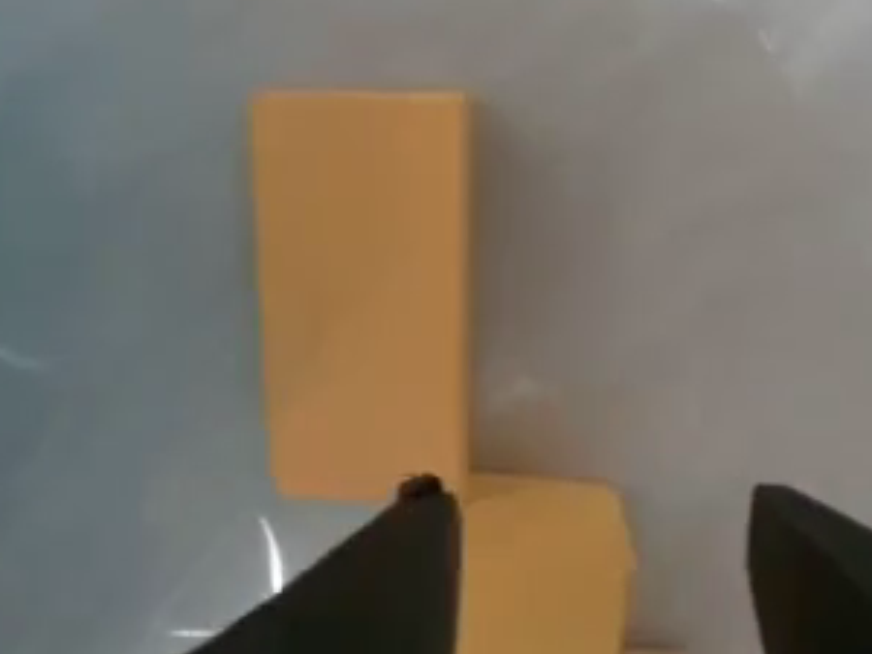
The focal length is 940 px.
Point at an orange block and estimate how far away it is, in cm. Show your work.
Position in the image: (356, 155)
Endpoints: (361, 94), (361, 498)
Size in the image = 498 - 94 = 404 px
True size ≈ 6.1 cm
Depth = focal length · true size / size in the image = 940 · 6.1 / 404 = 14.2 cm
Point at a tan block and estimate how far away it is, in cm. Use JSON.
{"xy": [550, 562], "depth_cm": 14.7}
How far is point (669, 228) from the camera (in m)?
0.17
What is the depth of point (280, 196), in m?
0.14
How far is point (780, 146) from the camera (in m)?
0.16
